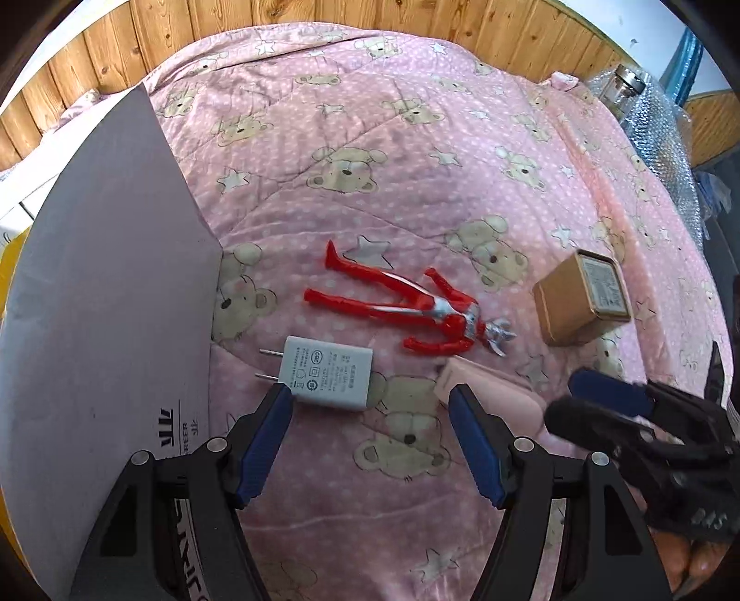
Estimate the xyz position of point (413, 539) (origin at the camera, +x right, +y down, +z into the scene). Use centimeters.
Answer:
(2.3, 12.0, 11.4)

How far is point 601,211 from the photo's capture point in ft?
0.747

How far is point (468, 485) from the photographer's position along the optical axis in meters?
0.127

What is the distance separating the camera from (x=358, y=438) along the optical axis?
13.3 centimetres

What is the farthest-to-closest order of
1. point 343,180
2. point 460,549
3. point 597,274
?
point 343,180
point 597,274
point 460,549

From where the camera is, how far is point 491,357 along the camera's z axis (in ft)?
0.511

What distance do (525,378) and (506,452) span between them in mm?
97

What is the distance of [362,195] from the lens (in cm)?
19.0

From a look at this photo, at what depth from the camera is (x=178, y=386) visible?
10.1 centimetres

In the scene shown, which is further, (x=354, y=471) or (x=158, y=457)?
(x=354, y=471)

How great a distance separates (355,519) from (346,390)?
7.0cm

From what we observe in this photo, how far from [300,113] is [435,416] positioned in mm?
286

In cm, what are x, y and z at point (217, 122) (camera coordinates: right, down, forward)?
(-15.8, -19.8, 21.5)

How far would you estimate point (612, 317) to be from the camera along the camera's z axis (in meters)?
0.124

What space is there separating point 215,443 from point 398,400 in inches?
3.71

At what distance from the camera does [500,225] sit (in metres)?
0.194

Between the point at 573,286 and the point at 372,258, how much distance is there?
125mm

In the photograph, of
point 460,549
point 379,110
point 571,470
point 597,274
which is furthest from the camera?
point 379,110

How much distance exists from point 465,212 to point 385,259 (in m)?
0.079

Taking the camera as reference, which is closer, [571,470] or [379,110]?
[571,470]

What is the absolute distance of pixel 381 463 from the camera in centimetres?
12.9

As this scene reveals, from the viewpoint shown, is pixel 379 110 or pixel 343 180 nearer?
pixel 343 180

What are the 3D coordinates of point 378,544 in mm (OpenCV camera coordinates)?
(4, 121, 111)
